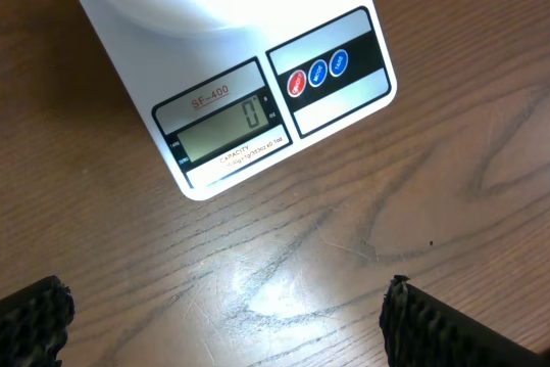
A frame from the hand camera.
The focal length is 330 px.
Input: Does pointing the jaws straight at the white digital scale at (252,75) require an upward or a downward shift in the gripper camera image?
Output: up
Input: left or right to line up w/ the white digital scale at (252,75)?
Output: right
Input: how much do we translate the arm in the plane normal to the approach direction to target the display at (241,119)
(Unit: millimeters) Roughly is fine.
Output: 6 millimetres to the right / 21 millimetres up
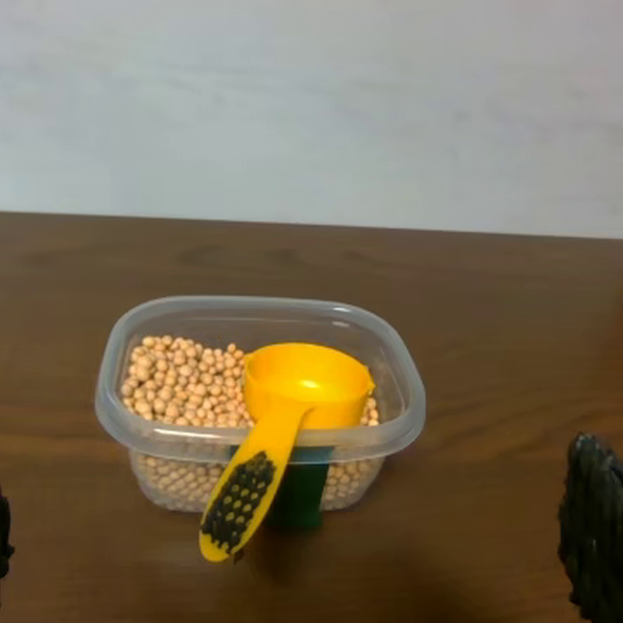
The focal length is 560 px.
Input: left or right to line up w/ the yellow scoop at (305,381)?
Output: right
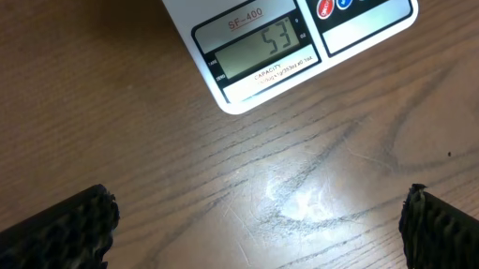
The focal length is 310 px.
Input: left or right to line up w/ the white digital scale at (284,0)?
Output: right
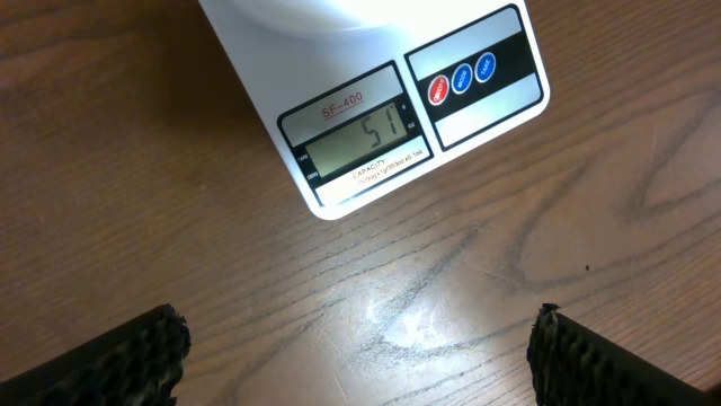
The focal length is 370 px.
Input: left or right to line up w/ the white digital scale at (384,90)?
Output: right
